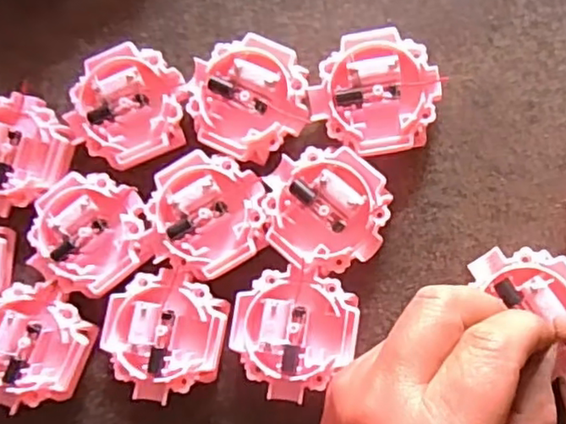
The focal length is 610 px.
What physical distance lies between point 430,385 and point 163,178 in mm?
151

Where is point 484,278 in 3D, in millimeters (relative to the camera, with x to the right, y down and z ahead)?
(83, 27, 239)

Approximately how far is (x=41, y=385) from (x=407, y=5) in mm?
232

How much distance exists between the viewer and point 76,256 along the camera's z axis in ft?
0.94

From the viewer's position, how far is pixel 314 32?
286mm

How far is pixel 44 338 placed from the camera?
0.29 metres

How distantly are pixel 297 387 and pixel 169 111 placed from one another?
133mm

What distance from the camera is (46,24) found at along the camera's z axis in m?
0.33

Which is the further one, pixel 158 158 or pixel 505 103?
pixel 158 158

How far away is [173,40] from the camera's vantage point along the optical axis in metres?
0.30

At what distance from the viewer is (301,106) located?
271mm

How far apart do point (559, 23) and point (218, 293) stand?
0.19m

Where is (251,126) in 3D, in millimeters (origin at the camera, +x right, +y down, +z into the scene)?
(-12, -37, 275)

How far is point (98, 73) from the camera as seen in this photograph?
11.56 inches

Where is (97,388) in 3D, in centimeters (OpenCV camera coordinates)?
(-8.2, 8.1, 28.8)

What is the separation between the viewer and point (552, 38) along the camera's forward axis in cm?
25.7

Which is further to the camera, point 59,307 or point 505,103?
point 59,307

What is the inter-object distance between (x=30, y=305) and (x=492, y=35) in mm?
238

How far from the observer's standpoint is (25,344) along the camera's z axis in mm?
285

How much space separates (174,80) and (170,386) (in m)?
0.14
